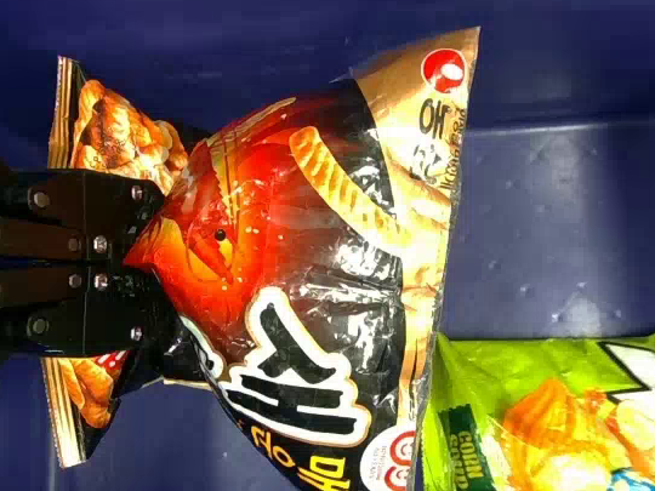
1. Camera distance of the surface at column 256, row 490 (centimeters)? Number only.
28
2. From where this photo was taken, how far away is the surface at column 177, row 466 (centimeters)? Number only.
29
3. Say how far the surface at column 547, row 79 is from the surface at column 256, row 490. (in centimeters) Number only.
28
4. Tell me if the surface at column 170, row 412 is beyond 10 cm from the camera. Return a boolean.
True
5. What is the true 3D distance from the surface at column 601, row 194 to the surface at column 177, row 466 (centimeters)? Number only.
30
